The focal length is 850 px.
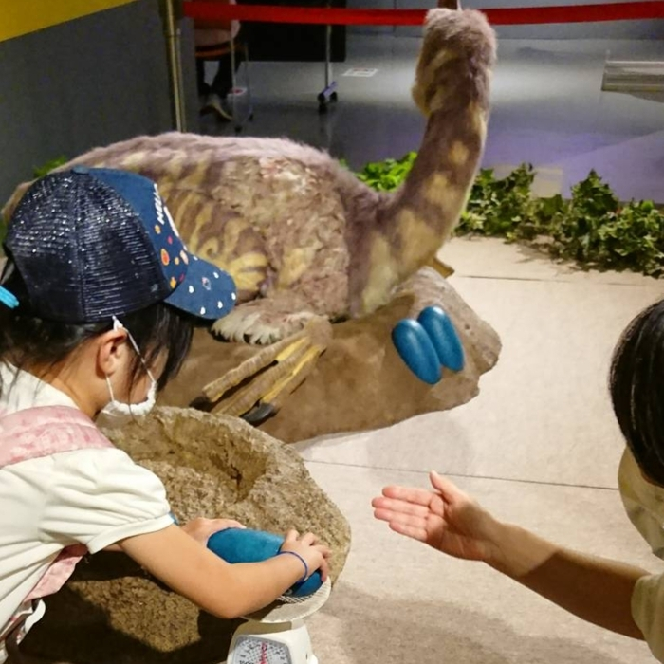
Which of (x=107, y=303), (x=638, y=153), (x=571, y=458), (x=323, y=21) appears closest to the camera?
(x=107, y=303)

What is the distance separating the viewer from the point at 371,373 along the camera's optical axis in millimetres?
2322

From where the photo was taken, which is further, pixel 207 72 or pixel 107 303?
pixel 207 72

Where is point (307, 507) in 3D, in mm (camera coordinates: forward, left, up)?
(1603, 46, -332)

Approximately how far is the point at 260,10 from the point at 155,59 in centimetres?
121

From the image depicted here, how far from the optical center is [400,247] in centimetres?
240

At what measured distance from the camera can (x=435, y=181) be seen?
2.38 meters

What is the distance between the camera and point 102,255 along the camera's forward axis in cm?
102

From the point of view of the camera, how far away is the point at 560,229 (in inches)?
139

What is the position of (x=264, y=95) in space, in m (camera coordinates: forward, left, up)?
(5.29, 0.42, 1.48)

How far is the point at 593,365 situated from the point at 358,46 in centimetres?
411

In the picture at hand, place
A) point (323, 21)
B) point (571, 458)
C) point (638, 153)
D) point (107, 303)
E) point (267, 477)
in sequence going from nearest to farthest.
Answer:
point (107, 303), point (267, 477), point (571, 458), point (323, 21), point (638, 153)

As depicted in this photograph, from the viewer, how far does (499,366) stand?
8.61ft

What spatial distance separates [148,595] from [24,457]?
0.57 metres

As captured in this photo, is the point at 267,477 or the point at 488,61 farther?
the point at 488,61

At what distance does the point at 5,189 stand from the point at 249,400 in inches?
70.8

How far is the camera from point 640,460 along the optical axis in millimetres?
950

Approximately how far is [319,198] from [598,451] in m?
1.04

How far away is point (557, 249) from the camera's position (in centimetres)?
349

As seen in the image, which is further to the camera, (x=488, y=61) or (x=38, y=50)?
(x=38, y=50)

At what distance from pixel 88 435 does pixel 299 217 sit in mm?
1448

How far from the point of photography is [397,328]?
2.38 metres

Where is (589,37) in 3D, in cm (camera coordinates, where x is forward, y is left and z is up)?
(625, -190, 218)
